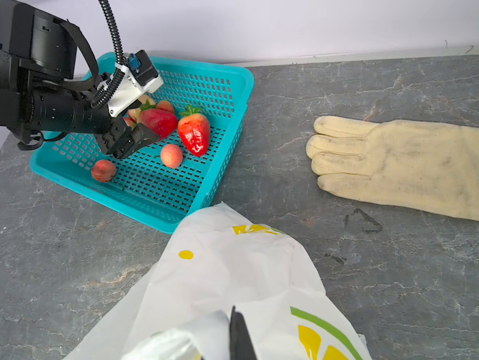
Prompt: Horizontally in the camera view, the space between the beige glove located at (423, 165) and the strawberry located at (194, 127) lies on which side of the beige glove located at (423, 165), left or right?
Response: left

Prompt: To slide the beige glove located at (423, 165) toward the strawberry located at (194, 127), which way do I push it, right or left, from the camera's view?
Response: left

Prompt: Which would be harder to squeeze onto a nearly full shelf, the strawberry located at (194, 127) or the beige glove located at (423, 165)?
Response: the beige glove

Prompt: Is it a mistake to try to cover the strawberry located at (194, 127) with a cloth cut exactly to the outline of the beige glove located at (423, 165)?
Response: no

